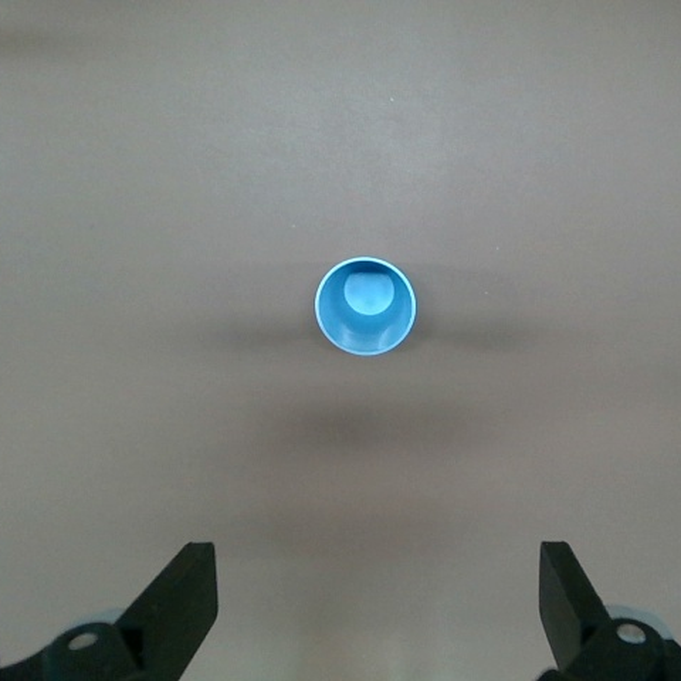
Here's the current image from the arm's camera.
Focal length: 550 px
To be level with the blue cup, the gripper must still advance 37.0 centimetres.
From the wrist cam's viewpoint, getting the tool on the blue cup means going up.
